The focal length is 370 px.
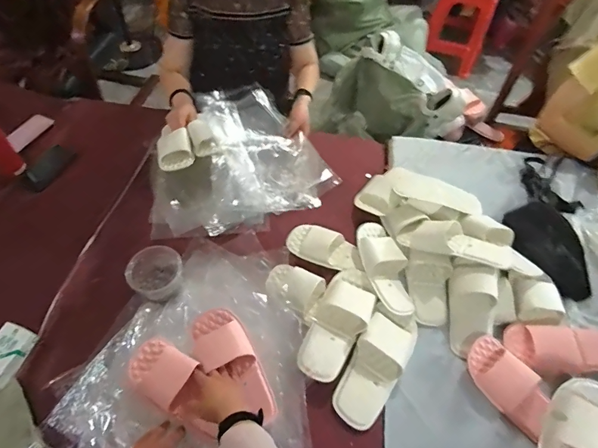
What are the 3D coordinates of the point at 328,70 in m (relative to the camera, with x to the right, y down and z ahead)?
(0.161, -0.875, 2.098)

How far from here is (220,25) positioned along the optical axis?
103.0cm

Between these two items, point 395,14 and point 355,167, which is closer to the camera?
point 355,167

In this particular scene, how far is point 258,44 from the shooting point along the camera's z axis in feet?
3.512

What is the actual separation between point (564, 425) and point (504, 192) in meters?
0.598

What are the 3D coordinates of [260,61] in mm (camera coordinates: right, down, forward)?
(-119, -491, 1099)

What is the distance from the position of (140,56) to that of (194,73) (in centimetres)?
121.1

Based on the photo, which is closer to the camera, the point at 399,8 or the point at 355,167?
the point at 355,167

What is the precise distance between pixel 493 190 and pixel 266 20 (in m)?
0.787

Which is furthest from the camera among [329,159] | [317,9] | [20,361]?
[317,9]

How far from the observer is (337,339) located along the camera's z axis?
0.753 meters

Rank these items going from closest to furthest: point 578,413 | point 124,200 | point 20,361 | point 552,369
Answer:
point 578,413 → point 20,361 → point 552,369 → point 124,200

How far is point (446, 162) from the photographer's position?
1073 millimetres

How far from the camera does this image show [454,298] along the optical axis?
81.4 cm

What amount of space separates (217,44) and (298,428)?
1.005 metres

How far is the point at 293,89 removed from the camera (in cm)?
117.3

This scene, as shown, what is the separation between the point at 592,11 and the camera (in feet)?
3.984

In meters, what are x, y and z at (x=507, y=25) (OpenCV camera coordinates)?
(1.182, -1.131, 2.168)

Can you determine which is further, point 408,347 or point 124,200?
point 124,200

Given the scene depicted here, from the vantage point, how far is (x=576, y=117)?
1.093 m

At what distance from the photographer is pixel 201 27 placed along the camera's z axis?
103.3 cm

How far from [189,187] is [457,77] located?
1.924 metres

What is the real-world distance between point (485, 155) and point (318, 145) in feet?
1.627
